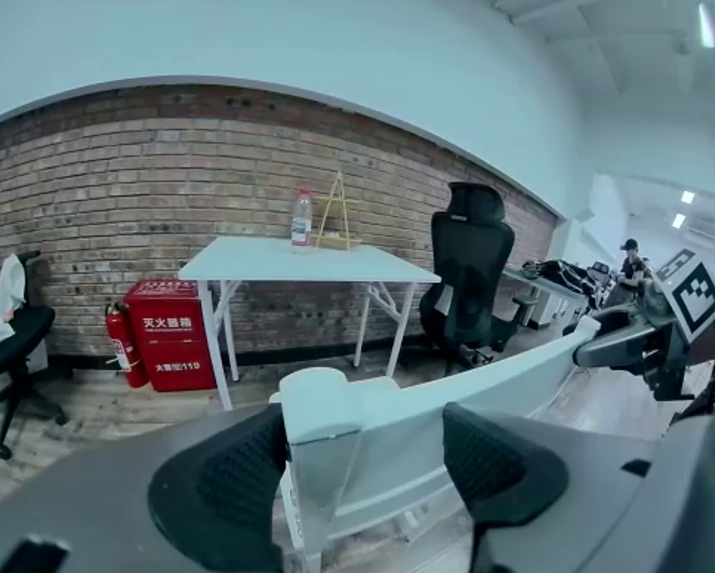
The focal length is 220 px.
Q1. Work out how far the spot at pixel (521, 256) is from the camera's viewpoint.
(1) 6.05 m
(2) 1.98 m
(3) 3.46 m
(4) 10.57 m
A1. 2

Q2. Give the depth of the spot at pixel (350, 236) relative to the camera.
(1) 1.21 m
(2) 1.84 m
A2. 1

Q3. Checking: how far is the spot at pixel (372, 199) from my camera right now?
(1) 1.19 m
(2) 2.68 m
(3) 1.79 m
A3. 1

Q4. Where along the depth axis is the spot at pixel (215, 151), counting from the camera?
(1) 3.07 m
(2) 0.82 m
(3) 5.95 m
(4) 1.59 m
A4. 2

Q5. How far from the spot at pixel (350, 236) is the spot at pixel (372, 199)?
(1) 0.17 m
(2) 0.12 m
(3) 0.34 m
(4) 0.24 m
A5. 4

Q6. Camera distance of the spot at pixel (447, 304)?
(1) 2.48 m
(2) 11.92 m
(3) 1.13 m
(4) 5.43 m
A6. 3

